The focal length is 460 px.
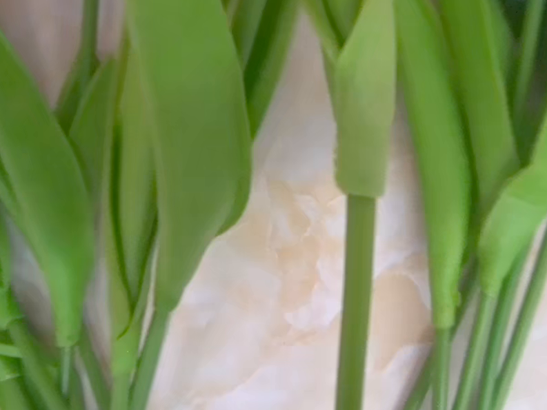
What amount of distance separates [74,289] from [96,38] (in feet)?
0.274

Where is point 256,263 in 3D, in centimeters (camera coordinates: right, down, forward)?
(-0.5, 2.0, 17.1)

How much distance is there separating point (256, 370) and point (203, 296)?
0.104ft

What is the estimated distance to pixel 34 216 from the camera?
0.149 meters

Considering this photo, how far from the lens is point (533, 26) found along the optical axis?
0.115 m

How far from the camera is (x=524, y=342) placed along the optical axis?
14.3 centimetres

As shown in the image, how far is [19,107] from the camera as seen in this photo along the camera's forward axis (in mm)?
142

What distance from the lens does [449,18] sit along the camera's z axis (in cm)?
12.4

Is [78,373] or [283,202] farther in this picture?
[78,373]

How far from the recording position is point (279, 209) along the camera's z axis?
16.7 centimetres

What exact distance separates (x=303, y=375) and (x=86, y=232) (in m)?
0.086

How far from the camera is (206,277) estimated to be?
176 millimetres

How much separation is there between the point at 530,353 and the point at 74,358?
0.533ft

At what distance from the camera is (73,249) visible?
0.156m

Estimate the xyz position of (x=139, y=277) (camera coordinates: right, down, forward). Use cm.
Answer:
(-3.8, 2.0, 14.6)

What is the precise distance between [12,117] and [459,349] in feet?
0.500

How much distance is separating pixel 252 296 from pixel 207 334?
0.022 meters

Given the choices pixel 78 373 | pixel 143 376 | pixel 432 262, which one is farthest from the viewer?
pixel 78 373

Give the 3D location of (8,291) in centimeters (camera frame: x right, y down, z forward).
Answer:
(-8.8, 2.7, 17.5)

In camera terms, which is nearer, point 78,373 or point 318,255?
point 318,255

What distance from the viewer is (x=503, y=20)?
0.120 metres

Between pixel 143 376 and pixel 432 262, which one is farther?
pixel 143 376

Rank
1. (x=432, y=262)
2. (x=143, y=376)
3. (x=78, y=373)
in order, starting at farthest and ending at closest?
1. (x=78, y=373)
2. (x=143, y=376)
3. (x=432, y=262)
